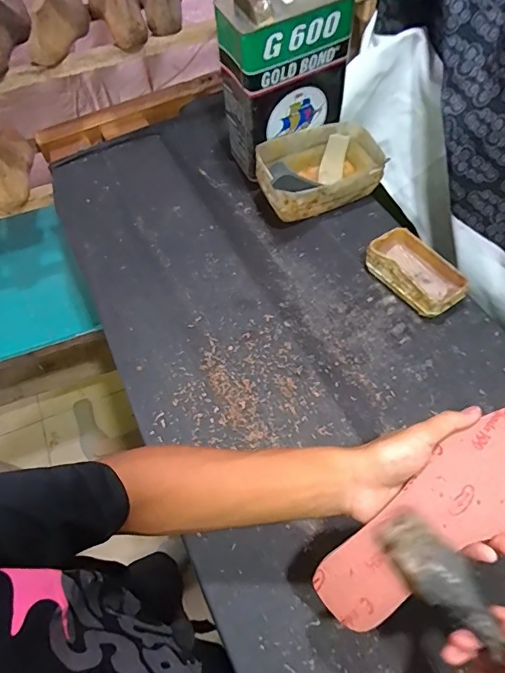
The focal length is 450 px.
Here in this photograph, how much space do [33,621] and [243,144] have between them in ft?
2.22

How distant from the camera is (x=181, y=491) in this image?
1.224ft

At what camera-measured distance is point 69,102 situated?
1187 millimetres

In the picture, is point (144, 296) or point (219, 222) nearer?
point (144, 296)

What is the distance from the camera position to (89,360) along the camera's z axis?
135.1 centimetres

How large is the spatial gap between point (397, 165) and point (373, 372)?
1.716ft

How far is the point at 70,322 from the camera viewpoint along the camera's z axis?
3.092ft

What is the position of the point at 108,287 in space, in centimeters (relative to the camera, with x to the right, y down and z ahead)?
(-21.5, -7.2, 65.9)

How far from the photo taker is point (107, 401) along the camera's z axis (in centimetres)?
153.1

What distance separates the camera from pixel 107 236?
703 millimetres

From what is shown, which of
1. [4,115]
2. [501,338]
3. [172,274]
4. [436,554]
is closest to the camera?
[436,554]

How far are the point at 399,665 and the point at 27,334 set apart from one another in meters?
0.86

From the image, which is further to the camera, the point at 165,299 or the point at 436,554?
the point at 165,299

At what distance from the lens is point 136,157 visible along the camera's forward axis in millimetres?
813

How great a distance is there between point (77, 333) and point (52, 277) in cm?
16.8

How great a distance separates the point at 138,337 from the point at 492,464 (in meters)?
0.43

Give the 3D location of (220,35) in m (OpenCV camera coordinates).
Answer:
(-0.049, -0.443, 0.668)

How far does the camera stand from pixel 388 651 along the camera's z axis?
425 millimetres

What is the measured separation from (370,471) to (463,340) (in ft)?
1.03

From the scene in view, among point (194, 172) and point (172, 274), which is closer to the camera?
point (172, 274)

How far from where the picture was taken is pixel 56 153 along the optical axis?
0.88 m

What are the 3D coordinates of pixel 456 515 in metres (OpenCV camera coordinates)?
(0.153, 0.135, 0.353)

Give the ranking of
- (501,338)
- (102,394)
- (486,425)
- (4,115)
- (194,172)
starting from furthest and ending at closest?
(102,394), (4,115), (194,172), (501,338), (486,425)
